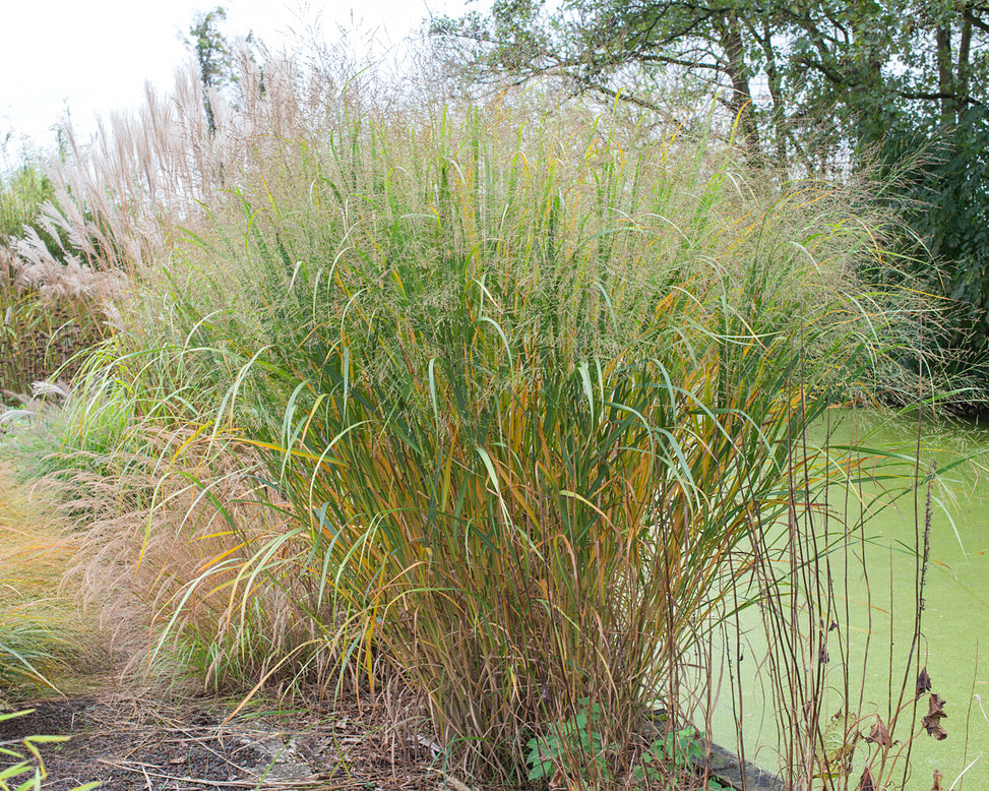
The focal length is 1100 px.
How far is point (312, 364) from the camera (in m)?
2.810
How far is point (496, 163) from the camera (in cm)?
281.3
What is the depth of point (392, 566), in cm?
296.6
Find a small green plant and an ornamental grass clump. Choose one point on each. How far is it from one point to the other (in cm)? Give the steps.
Small green plant: pixel (570, 745), depth ≈ 273.7 cm
Ornamental grass clump: pixel (529, 400), depth ≈ 275.0 cm
Difference across the image ≈ 86.6 cm
Depth difference = 275.0 − 273.7 = 1.3 cm
Distance = √(difference across the image² + depth difference²) = √(86.6² + 1.3²) = 86.6 cm
